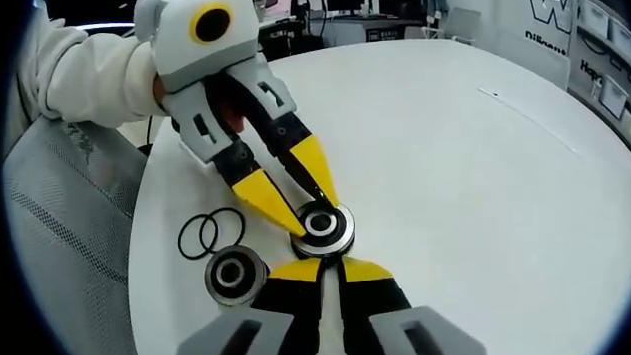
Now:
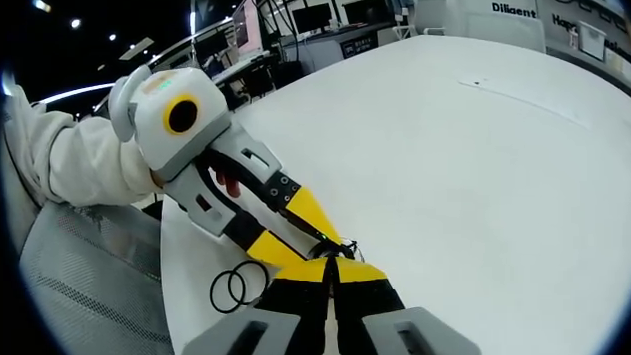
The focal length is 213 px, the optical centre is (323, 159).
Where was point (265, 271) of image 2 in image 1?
[242, 220]
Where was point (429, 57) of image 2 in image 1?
[453, 60]
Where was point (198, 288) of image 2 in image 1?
[170, 231]
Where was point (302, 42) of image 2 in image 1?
[329, 19]
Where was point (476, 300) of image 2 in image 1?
[464, 301]
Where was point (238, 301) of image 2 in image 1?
[206, 248]
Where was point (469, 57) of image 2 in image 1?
[493, 71]
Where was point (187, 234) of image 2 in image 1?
[172, 173]
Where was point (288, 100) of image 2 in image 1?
[305, 66]
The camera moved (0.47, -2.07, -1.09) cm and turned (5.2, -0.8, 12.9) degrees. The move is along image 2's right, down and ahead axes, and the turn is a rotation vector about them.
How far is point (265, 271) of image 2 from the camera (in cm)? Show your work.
In image 1: (242, 220)
Lens distortion: too large to triangulate
Depth by eye: about 16.0 cm
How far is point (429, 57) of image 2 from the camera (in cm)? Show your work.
In image 1: (453, 60)
Lens distortion: too large to triangulate
Depth by eye: about 50.6 cm
